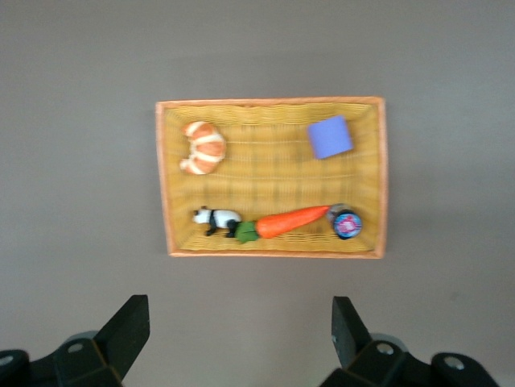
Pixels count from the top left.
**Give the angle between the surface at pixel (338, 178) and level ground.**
~1°.

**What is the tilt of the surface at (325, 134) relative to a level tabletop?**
~8°.

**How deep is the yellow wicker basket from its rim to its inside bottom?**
~0.064 m.

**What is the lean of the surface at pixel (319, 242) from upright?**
~25°.

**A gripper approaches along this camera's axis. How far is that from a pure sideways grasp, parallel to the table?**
~82°.

